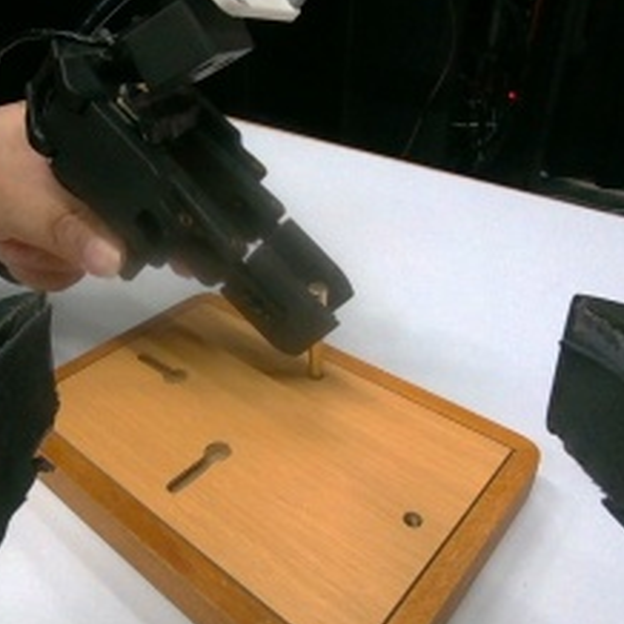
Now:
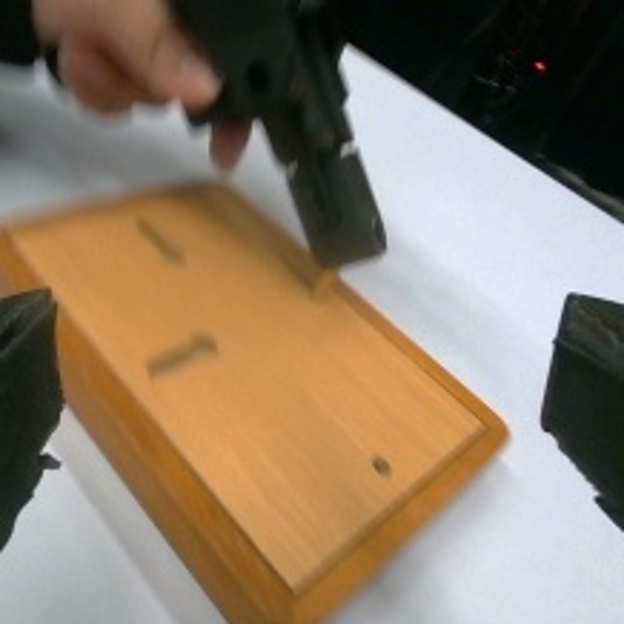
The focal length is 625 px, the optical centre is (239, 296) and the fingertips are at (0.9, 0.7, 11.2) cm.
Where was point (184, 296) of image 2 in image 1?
[190, 407]
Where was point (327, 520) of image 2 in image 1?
[368, 588]
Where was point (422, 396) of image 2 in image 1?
[440, 439]
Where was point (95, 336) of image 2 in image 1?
[115, 471]
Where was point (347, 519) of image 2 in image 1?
[389, 582]
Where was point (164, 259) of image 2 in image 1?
[166, 378]
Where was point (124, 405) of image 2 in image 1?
[153, 529]
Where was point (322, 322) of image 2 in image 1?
[326, 394]
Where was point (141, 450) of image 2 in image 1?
[175, 567]
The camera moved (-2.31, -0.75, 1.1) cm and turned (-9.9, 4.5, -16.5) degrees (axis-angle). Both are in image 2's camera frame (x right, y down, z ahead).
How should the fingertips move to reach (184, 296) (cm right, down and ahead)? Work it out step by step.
In image 1: (190, 407)
Lens distortion: small
Corrected for the turn = (190, 407) rotated by (9.9, -4.5, 16.5) degrees = (128, 274)
Parallax in x = 128 − 184 = -56 px
Pixels from centre = 128 − 239 = -111 px
Depth = (focal length × move right − pixels from centre × move ahead) / parallax = (625 × (-2.31) − (-111) × 1.1) / (-56) = (-1443.75 − (-122.1)) / (-56) = -1321.65 / (-56) = 23.6 cm
Right of the camera = (x − centre x) × depth / focal length = (184 − 239) × 23.6 / 625 = -2.1 cm
Down from the camera = (y − centre y) × depth / focal length = (296 − 296) × 23.6 / 625 = 0.0 cm
Offset = (right, down, depth) − fingertips = (-2.1, 0.0, 23.6) − (0.9, 0.7, 11.2) = (-3.0, -0.7, 12.4) cm
Between the fingers? no
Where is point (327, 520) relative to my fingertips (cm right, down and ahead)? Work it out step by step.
In image 1: (368, 588)
Lens distortion: small
Corrected for the turn = (368, 588) rotated by (9.9, -4.5, 16.5) degrees = (245, 480)
Parallax in x = 245 − 327 = -82 px
Pixels from centre = 245 − 239 = 6 px
Depth = (focal length × move right − pixels from centre × move ahead) / parallax = (625 × (-2.31) − 6 × 1.1) / (-82) = (-1443.75 − 6.6) / (-82) = -1450.35 / (-82) = 17.7 cm
Right of the camera = (x − centre x) × depth / focal length = (327 − 239) × 17.7 / 625 = 2.5 cm
Down from the camera = (y − centre y) × depth / focal length = (520 − 296) × 17.7 / 625 = 6.3 cm
Offset = (right, down, depth) − fingertips = (2.5, 6.3, 17.7) − (0.9, 0.7, 11.2) = (1.6, 5.6, 6.5) cm
Between the fingers? no
